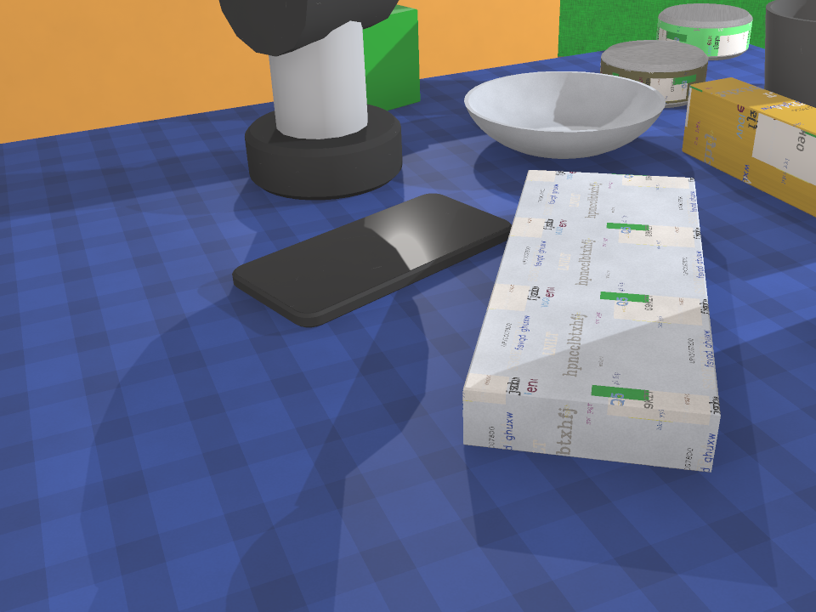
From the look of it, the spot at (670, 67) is 717 mm from the camera.
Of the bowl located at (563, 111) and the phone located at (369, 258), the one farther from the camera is the bowl.
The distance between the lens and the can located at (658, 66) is 717 mm.
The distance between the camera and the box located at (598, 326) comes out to 396 mm.
